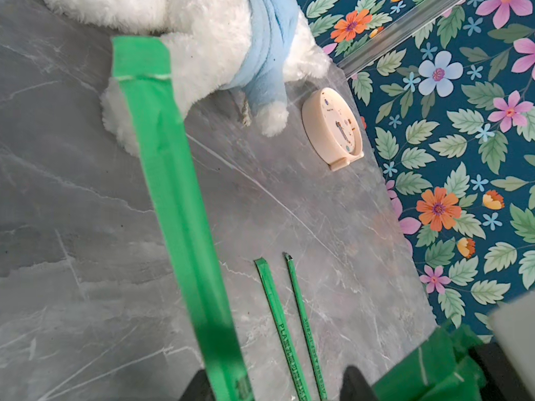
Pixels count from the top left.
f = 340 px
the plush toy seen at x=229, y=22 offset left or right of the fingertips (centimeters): left by 4.9
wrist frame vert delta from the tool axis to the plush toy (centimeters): up by 7.4
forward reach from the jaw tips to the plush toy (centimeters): 28.1
